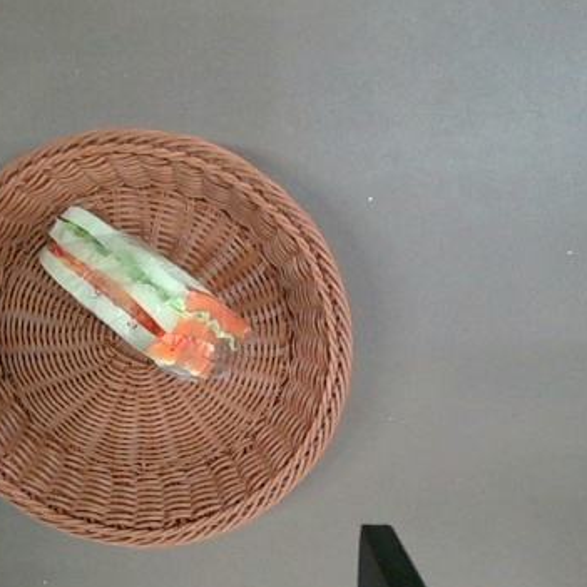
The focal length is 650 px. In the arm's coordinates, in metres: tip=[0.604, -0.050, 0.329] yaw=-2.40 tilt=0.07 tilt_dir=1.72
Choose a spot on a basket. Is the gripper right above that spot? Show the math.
Basket: at (126, 452)
Spot straight below the gripper: (212, 331)
Offset right in the image ~ -0.073 m
Offset up in the image ~ -0.119 m
Image right, in the arm's axes = (cos(yaw), sin(yaw)) = (cos(-2.40), sin(-2.40)) = (-0.737, -0.675)
Image up, in the arm's axes = (-sin(yaw), cos(yaw)) = (0.675, -0.737)
Move = offset right * image right + offset up * image up = -0.073 * (-0.737, -0.675) + (-0.119) * (0.675, -0.737) = (-0.027, 0.137) m
Target = tip + move = (0.604, -0.050) + (-0.027, 0.137) = (0.577, 0.087) m
Distance to move = sqrt((-0.027)**2 + 0.137**2) = 0.140 m
Lined up (within 0.02 m)? 0.140 >= 0.02, so no
